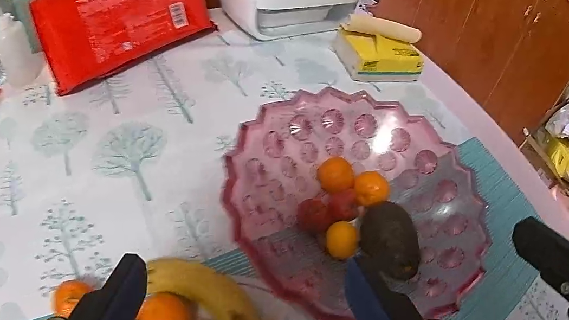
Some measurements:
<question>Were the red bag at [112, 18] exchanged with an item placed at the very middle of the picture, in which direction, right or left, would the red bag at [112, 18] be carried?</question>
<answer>right</answer>
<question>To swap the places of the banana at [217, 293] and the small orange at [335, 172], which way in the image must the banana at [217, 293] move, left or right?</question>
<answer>right</answer>
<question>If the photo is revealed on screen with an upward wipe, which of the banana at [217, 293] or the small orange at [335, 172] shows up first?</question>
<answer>the banana</answer>
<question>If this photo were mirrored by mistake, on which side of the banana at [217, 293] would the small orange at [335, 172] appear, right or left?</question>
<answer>left</answer>
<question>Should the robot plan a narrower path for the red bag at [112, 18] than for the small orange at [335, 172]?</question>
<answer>no</answer>
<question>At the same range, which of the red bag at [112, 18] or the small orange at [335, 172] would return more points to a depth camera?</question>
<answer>the red bag</answer>
